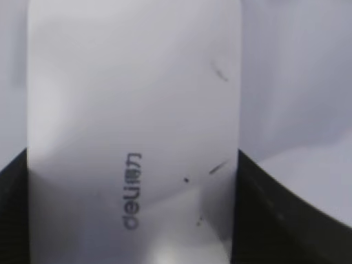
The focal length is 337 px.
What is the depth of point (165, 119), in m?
0.10
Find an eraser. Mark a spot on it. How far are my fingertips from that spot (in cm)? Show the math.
Where the fingertips would meet: at (130, 166), depth: about 12.1 cm
Eraser: at (132, 115), depth: about 9.5 cm
Ahead = object depth - fingertip depth = 9.5 - 12.1 = -2.6 cm
Right of the fingertips: about 0.1 cm
Down from the fingertips: about -2.0 cm
Total distance = sqrt(ahead^2 + right^2 + down^2) = sqrt((-2.6)^2 + 0.1^2 + (-2.0)^2) = 3.3 cm
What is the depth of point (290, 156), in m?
0.14
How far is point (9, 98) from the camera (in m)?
0.13
